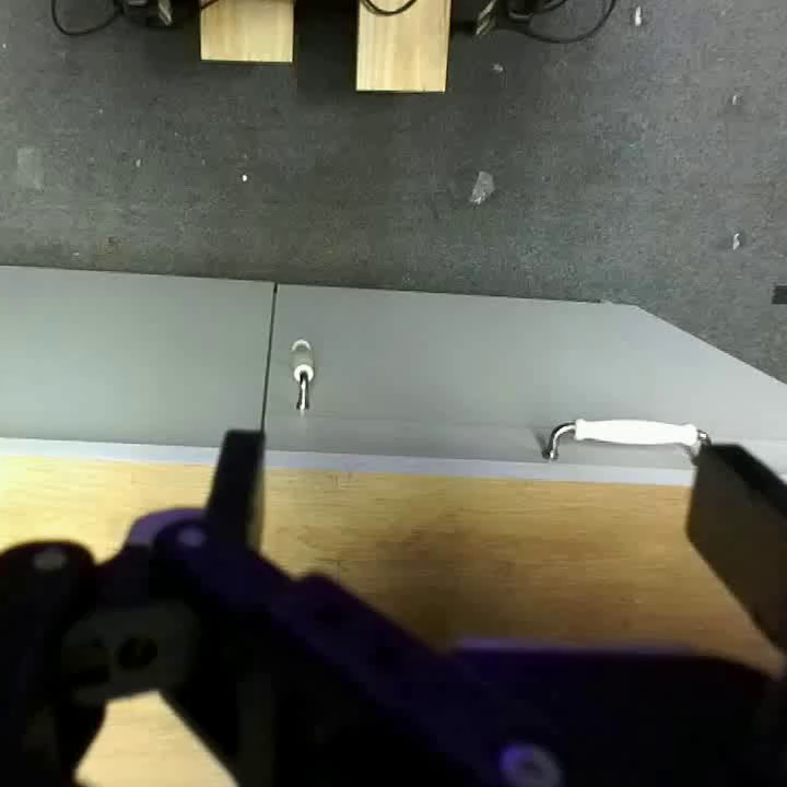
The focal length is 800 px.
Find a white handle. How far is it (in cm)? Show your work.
Position in the image: (634, 433)
Edge pixels: (574, 428), (700, 436)
Apparent span = sqrt((700 - 574)^2 + (436 - 428)^2) = 126 px
True span: about 10.6 cm
Distance from the camera = focal length * true span / apparent span = 800 * 10.6 / 126 = 67.3 cm
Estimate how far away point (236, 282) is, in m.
1.420
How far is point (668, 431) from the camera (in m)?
0.674
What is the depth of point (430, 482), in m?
0.586
